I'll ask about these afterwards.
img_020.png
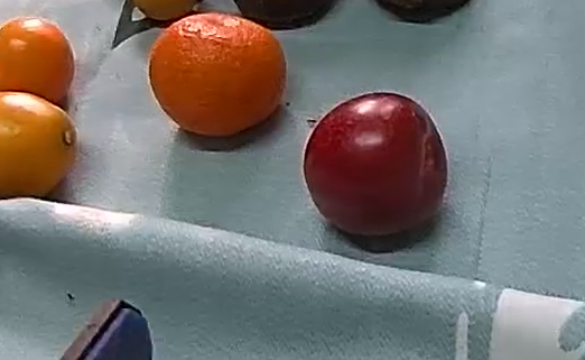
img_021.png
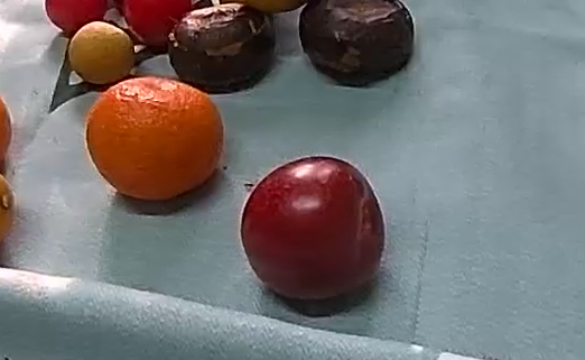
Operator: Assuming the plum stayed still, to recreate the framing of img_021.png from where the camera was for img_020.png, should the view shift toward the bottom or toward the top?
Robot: toward the top
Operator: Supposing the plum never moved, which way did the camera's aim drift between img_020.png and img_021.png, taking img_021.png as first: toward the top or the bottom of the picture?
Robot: the bottom
